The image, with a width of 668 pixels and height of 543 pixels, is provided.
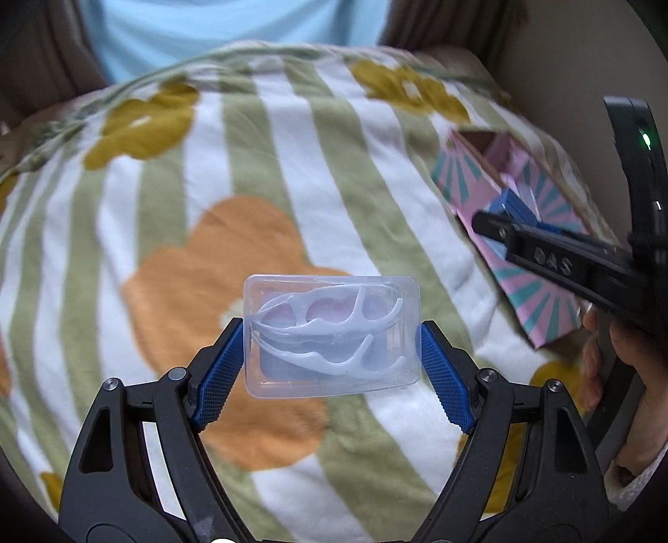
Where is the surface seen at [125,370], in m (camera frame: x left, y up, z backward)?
(0.230, -0.117, -0.198)

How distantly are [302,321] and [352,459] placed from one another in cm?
19.4

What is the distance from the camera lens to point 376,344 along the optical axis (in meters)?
0.116

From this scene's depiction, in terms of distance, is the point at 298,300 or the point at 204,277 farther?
the point at 204,277

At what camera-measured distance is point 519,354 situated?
0.274m

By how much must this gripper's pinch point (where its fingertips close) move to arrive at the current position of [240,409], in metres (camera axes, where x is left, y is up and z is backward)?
(0.091, -0.108, -0.085)

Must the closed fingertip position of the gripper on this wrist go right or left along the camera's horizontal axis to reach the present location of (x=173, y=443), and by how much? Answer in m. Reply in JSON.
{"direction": "left", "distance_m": 0.042}

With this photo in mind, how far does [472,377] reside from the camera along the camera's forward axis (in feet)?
0.243

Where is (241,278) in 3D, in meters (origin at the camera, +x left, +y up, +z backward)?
(0.102, -0.015, -0.276)

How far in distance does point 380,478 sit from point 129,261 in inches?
14.82

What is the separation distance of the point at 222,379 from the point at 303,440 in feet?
0.603

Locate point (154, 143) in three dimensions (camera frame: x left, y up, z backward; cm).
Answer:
(28.7, 19.4, -30.6)

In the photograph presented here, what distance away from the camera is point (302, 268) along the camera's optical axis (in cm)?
29.7

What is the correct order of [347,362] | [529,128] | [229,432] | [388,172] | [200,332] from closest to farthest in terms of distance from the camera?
[347,362] < [229,432] < [200,332] < [388,172] < [529,128]

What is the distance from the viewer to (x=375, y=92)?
0.443m

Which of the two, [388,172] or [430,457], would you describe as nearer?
[430,457]

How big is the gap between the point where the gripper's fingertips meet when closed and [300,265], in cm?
17.4

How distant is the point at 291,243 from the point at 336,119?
0.222m

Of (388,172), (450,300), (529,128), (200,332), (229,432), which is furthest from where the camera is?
(529,128)

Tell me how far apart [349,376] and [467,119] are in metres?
0.583

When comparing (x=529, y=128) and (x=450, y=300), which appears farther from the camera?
(x=529, y=128)

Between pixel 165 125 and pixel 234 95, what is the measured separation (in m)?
0.138

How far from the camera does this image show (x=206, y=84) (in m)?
0.381

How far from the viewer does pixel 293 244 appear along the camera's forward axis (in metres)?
0.304

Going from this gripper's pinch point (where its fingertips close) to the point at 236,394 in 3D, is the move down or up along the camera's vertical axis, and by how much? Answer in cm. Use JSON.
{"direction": "down", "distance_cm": 9.5}

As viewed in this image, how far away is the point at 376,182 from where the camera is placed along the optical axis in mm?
356

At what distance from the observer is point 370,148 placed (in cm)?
36.9
